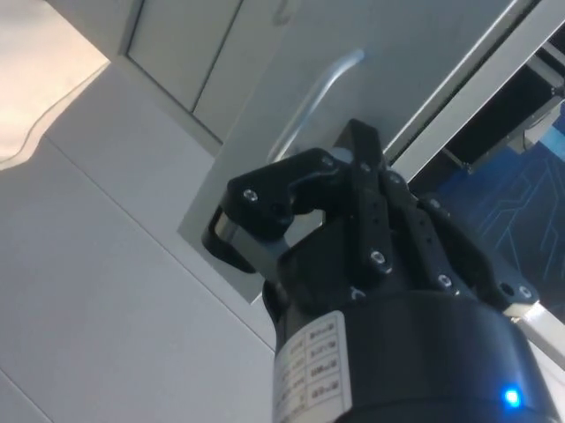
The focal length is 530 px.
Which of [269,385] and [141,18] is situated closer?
[141,18]

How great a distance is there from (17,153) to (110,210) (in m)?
0.614

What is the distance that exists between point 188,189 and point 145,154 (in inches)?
5.02

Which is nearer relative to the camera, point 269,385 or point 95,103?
point 269,385

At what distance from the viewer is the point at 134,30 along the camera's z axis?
0.445 m

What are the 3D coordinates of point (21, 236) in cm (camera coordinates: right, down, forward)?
(-56.3, 3.3, 115.8)

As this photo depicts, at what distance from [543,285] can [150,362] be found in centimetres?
192.6

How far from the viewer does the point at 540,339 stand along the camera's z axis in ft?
5.408

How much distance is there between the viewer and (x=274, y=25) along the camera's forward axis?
370 millimetres

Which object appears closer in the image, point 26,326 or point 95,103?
point 26,326

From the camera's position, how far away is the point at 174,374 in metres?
1.123

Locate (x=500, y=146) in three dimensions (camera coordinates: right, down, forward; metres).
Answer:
(0.866, -0.300, 2.172)

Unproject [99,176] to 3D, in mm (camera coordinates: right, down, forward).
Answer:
(-414, -100, 1203)

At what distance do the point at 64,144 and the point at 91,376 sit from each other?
1.674 feet

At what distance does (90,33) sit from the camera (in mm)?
466

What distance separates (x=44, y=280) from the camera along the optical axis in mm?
1142

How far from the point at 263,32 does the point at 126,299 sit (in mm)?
889

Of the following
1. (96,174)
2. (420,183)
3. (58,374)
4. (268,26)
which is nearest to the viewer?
(268,26)

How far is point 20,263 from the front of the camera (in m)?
1.145

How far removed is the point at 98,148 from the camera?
1.216 m

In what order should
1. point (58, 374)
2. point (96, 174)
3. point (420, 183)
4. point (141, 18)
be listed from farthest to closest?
point (420, 183), point (96, 174), point (58, 374), point (141, 18)

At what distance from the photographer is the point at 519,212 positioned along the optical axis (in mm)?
2492

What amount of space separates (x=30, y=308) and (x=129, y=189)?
322 mm
